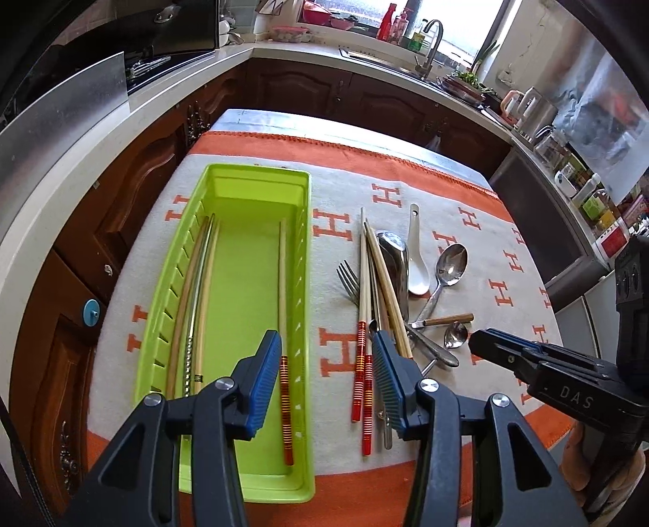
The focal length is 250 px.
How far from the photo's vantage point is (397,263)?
0.841 ft

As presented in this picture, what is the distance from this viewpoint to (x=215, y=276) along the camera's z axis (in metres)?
0.219

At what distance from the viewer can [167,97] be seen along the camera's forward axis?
255mm

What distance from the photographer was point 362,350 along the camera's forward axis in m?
0.210

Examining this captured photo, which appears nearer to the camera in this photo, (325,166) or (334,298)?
(334,298)

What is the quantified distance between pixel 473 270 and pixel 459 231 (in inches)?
2.90

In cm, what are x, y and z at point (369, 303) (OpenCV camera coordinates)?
(4.4, 2.7, 23.5)

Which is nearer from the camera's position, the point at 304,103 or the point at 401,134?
the point at 304,103

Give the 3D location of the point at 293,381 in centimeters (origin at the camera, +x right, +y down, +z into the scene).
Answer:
(-2.2, 8.0, 17.6)

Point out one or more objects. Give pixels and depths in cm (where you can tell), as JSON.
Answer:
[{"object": "tap", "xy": [440, 35]}, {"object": "white ceramic spoon", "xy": [416, 264], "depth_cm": 28.3}, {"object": "lime green tray", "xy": [304, 259], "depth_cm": 20.2}, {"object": "pale counter", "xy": [134, 118]}]

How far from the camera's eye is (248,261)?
236 mm

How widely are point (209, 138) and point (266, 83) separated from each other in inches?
21.12

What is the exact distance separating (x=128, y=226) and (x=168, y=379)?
0.279 meters

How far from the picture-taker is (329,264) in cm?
25.8

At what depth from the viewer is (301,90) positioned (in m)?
0.683

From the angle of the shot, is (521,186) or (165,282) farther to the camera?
(521,186)

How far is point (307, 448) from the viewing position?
126 millimetres

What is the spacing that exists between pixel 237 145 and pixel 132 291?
0.270 m
